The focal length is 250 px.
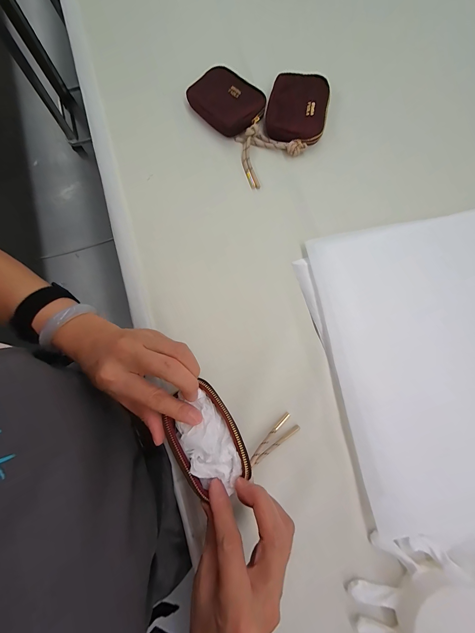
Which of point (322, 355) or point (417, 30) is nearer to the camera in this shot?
point (322, 355)

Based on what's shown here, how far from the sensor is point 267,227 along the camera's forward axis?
0.378 meters

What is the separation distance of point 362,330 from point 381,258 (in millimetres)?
102

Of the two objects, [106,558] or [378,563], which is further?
[378,563]

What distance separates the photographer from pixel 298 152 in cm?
36.9

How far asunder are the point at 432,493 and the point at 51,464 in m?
0.380

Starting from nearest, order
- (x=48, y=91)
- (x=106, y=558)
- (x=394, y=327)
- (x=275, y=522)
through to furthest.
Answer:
1. (x=106, y=558)
2. (x=275, y=522)
3. (x=394, y=327)
4. (x=48, y=91)

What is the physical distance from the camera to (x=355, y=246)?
344mm

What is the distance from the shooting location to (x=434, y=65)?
0.606m

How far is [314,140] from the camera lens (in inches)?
14.64

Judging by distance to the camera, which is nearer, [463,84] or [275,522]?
[275,522]

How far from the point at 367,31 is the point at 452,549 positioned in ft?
3.062

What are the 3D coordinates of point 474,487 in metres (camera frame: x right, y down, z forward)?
(0.274, 0.198, 0.294)

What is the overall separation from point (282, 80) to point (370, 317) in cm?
37.7

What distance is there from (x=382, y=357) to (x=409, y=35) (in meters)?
0.742

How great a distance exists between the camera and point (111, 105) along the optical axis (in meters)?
0.411

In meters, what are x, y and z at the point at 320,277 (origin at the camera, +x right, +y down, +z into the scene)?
(0.114, -0.054, 0.351)

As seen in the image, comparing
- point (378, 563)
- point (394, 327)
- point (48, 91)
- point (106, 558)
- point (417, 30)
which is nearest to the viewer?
point (106, 558)

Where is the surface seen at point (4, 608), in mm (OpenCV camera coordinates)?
(-106, 133, 116)

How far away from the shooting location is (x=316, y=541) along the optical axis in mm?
281

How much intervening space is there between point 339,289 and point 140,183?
1.090ft

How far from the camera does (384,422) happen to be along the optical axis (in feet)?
1.065

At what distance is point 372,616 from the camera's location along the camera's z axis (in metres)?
0.269
